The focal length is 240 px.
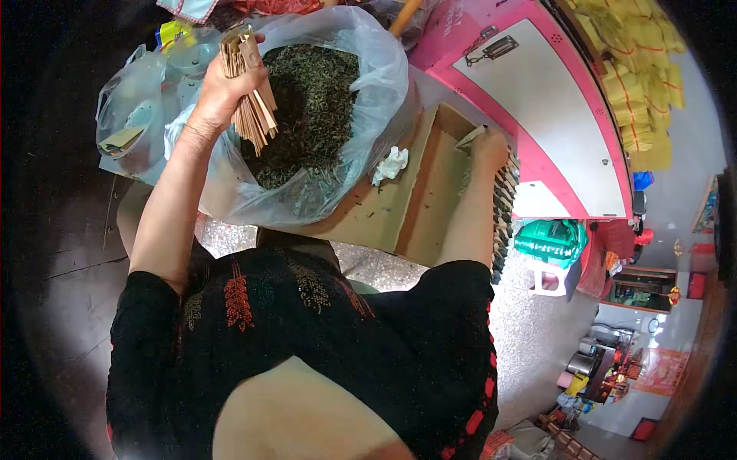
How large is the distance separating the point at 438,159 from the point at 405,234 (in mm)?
191

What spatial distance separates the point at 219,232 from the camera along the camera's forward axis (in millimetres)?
792

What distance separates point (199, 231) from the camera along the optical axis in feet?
2.428

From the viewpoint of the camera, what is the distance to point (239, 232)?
32.58 inches

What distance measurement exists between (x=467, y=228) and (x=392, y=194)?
17.9 centimetres

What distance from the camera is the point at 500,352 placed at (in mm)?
1517

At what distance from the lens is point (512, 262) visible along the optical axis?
4.844 ft

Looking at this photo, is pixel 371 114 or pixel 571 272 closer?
pixel 371 114

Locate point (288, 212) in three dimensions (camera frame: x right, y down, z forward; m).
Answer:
(-0.131, -0.023, 0.339)

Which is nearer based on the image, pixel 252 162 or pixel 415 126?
pixel 252 162

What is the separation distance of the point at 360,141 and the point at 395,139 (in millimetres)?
80

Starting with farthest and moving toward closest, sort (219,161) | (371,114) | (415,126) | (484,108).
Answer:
1. (484,108)
2. (415,126)
3. (371,114)
4. (219,161)

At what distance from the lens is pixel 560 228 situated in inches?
48.76

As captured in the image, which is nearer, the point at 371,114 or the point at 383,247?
the point at 371,114

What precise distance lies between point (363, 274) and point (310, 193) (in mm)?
732

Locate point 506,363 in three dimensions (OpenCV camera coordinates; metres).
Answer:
(1.145, 1.182, 1.561)

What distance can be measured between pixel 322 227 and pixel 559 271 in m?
1.785

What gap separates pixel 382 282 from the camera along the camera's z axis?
1077mm

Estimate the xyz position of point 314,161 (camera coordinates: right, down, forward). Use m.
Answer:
(-0.095, -0.104, 0.355)

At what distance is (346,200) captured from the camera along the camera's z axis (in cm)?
43.7

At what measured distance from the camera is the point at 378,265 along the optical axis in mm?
1065

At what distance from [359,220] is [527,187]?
922mm

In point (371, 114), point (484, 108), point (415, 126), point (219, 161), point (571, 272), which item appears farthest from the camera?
point (571, 272)
